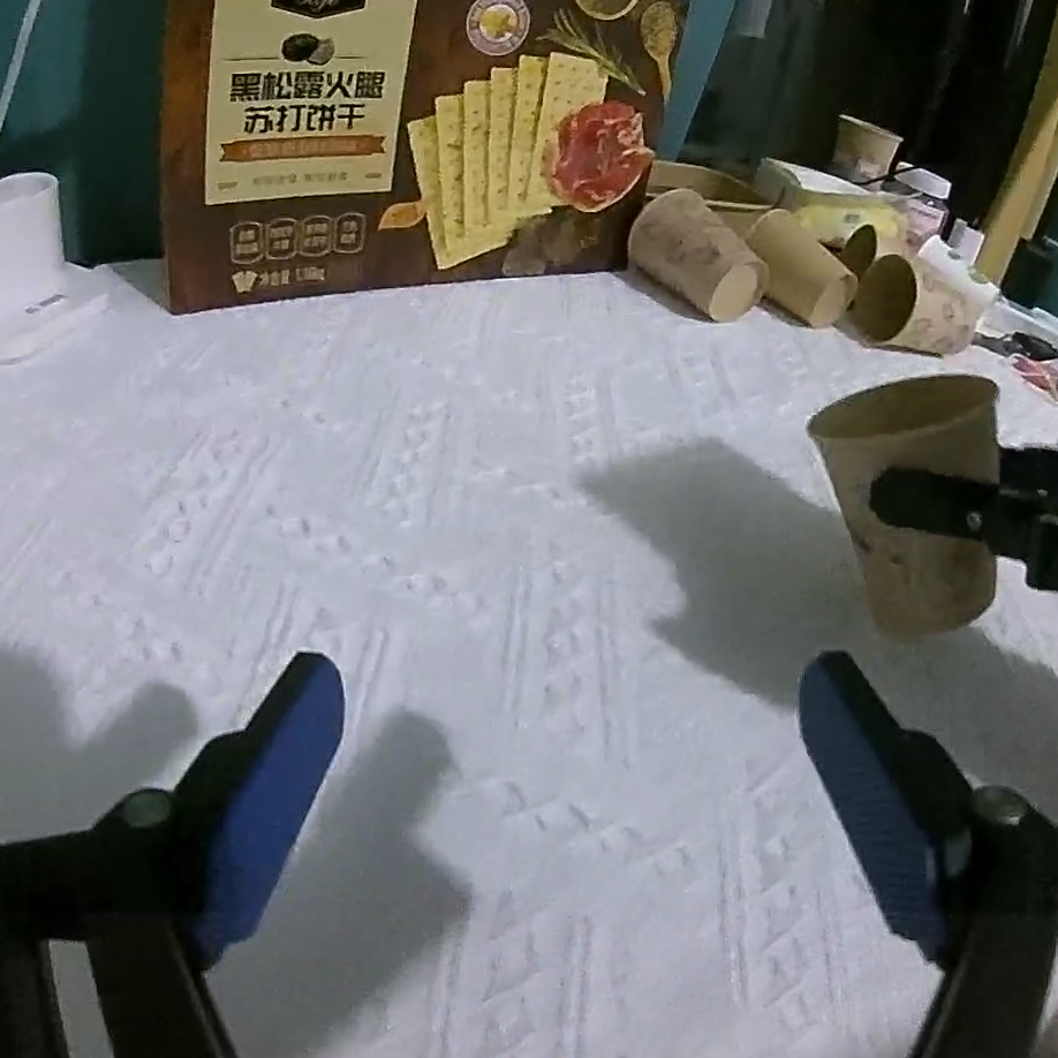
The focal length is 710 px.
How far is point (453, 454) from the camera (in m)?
0.305
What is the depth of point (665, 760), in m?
0.205
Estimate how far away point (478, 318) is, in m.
0.413
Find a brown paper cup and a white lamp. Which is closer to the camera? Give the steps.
Brown paper cup: pixel (681, 246), depth ~ 46.4 cm
White lamp: pixel (2, 281), depth ~ 28.7 cm
Comparison: 28.7 < 46.4
Closer: white lamp
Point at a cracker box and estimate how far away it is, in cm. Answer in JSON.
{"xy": [418, 84], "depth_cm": 34.8}
